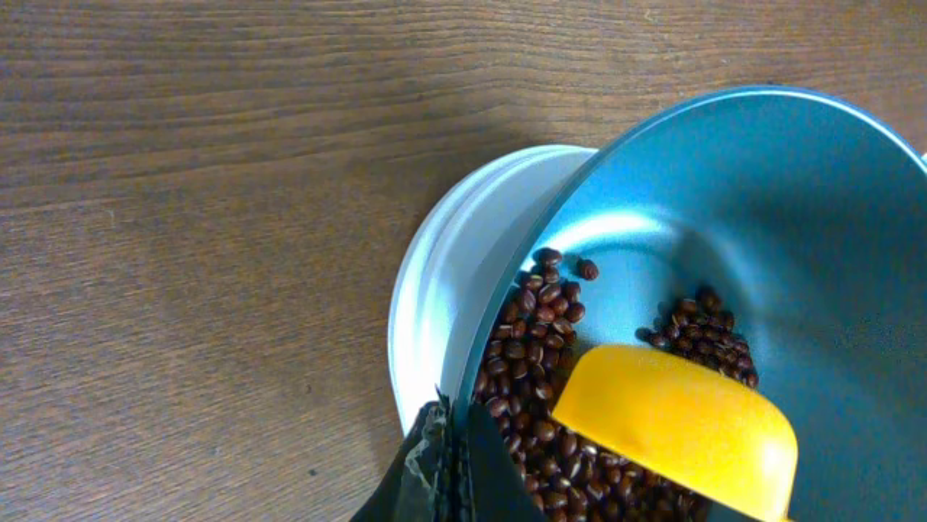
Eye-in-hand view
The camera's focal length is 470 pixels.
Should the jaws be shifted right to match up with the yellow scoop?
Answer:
yes
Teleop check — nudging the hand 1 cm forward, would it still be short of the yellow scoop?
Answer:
yes
